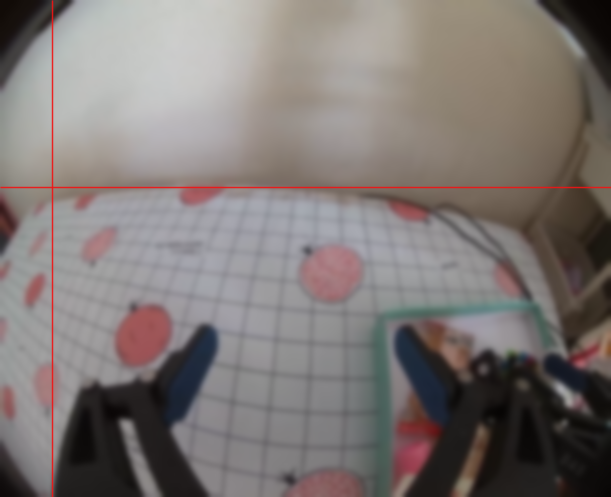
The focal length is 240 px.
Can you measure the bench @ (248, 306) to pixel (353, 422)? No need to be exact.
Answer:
around 5 inches
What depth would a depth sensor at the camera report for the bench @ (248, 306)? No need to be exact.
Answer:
around 8 inches
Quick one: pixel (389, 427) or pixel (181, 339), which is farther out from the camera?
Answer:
pixel (181, 339)
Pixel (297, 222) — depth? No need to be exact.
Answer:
around 10 inches
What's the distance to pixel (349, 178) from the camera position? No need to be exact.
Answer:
around 14 inches
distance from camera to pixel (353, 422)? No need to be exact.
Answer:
around 6 inches
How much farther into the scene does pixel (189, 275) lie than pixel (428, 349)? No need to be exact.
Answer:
around 5 inches
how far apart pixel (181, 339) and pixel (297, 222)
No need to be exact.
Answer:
around 7 inches
